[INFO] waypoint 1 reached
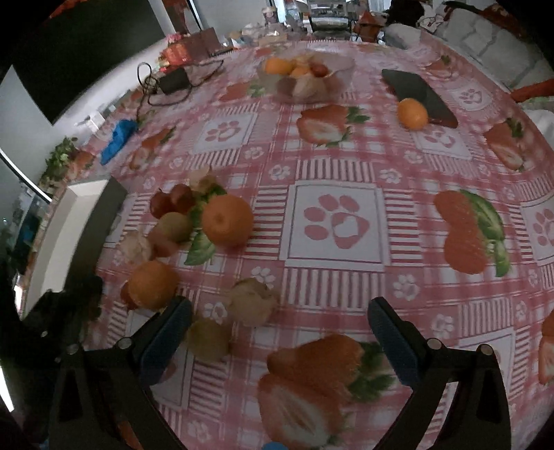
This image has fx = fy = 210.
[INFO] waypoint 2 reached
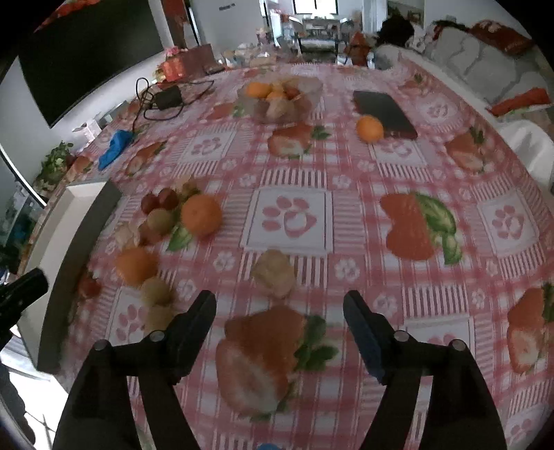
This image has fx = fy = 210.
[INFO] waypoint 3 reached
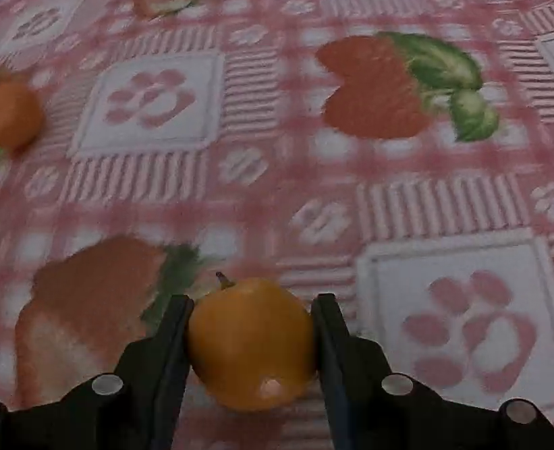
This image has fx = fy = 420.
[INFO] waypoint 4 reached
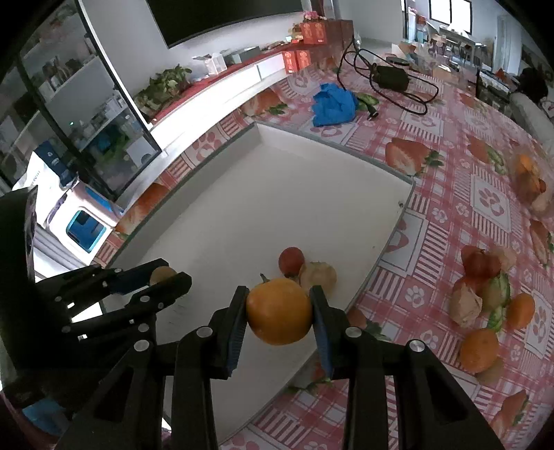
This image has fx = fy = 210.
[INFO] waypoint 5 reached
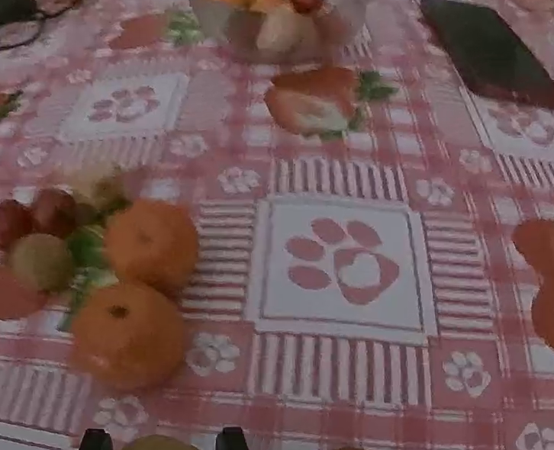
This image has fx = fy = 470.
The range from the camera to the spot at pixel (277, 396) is 154mm.
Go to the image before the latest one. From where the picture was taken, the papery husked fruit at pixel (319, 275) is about 148mm away.
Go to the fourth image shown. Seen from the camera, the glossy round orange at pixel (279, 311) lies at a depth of 91mm.
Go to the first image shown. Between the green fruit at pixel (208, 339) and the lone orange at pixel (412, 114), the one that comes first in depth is the green fruit.
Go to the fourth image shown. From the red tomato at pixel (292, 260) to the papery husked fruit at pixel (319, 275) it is 25mm.
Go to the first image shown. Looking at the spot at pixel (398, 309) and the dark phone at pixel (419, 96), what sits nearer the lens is the spot at pixel (398, 309).
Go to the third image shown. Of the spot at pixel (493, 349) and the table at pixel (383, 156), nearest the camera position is the spot at pixel (493, 349).
